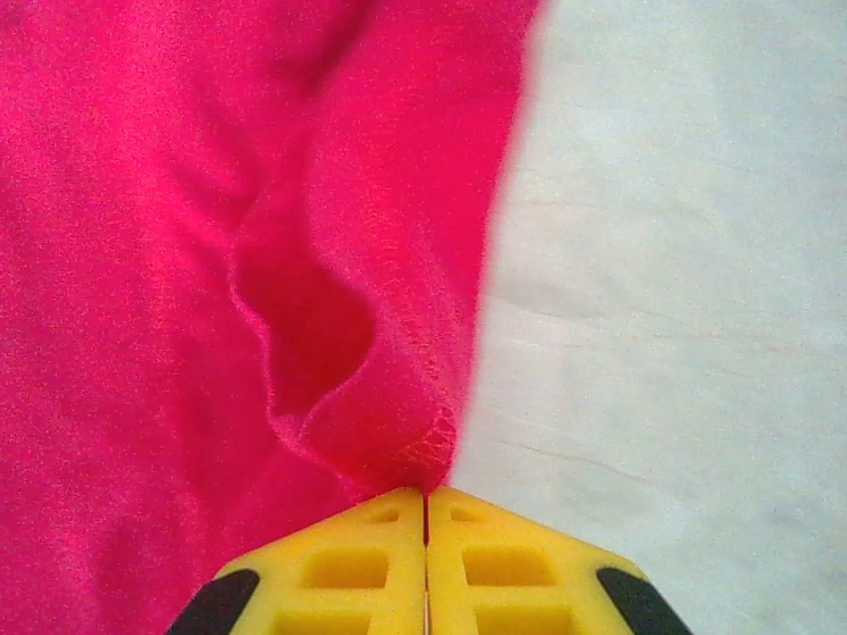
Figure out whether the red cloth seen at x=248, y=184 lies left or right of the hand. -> Left.
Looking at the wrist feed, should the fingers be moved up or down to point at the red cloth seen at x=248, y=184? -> Up.
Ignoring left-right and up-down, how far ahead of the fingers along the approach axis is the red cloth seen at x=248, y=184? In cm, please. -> 8.3 cm.
